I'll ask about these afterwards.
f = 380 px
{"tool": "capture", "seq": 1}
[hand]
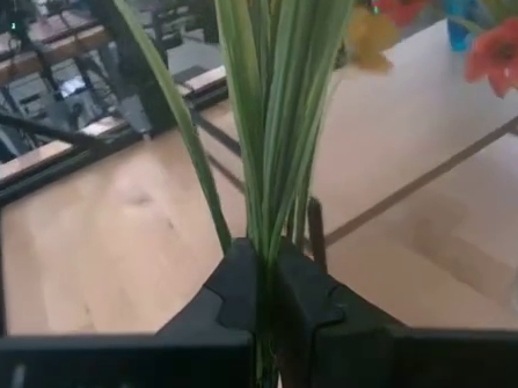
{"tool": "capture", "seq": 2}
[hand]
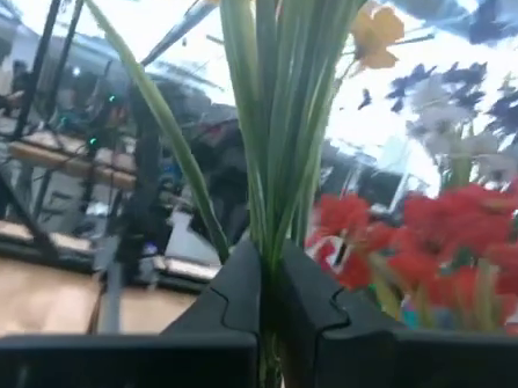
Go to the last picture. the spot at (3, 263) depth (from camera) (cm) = 61.9
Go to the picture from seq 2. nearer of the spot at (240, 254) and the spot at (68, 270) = spot at (240, 254)
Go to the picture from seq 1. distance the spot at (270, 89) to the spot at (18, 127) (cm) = 64.8
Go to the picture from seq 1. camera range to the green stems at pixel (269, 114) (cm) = 10.4
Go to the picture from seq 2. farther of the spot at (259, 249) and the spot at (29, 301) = spot at (29, 301)
